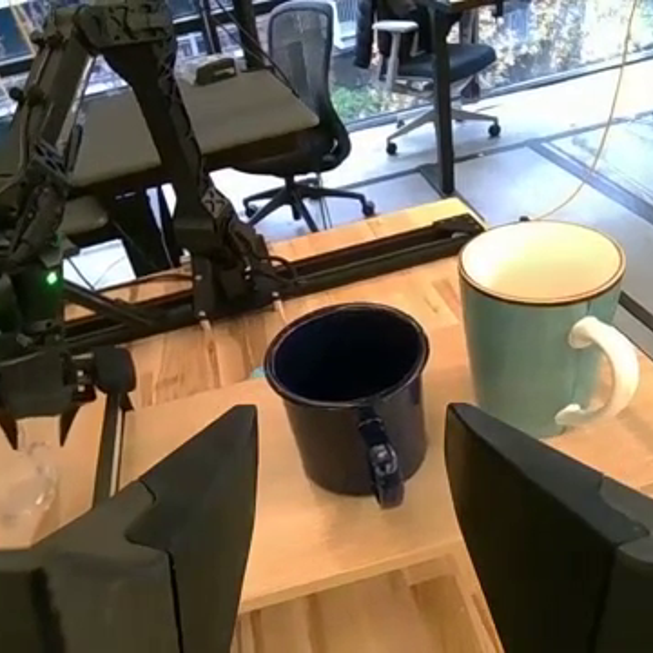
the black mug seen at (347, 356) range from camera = 41.5 centimetres
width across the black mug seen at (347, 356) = 8.5 centimetres
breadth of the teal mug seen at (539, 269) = 8.5 centimetres
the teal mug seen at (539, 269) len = 13.9 centimetres
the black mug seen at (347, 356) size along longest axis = 12.4 centimetres
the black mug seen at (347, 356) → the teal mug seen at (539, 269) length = 14.0 centimetres
